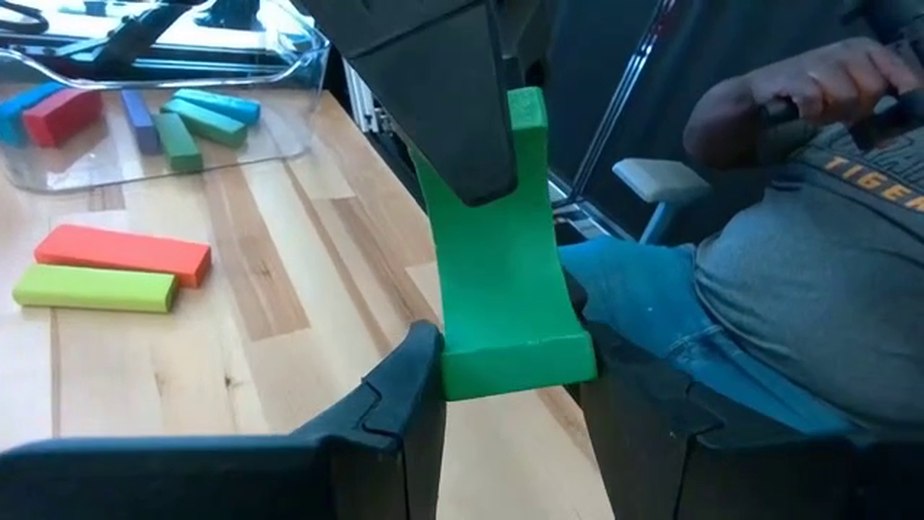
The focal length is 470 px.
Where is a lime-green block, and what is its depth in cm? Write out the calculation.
Pixel: (52, 286)
Edge pixels: (93, 307), (95, 268)
Size in pixels = √((95 − 93)² + (307 − 268)²) = 39 px
True size ≈ 2.4 cm
Depth = focal length × true size / size in pixels = 470 × 2.4 / 39 = 28.9 cm
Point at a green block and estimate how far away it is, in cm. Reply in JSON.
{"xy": [184, 156], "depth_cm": 38.3}
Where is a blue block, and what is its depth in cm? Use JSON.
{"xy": [236, 107], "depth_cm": 44.6}
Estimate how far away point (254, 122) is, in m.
0.46
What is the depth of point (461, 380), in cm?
9.1
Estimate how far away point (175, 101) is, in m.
0.43
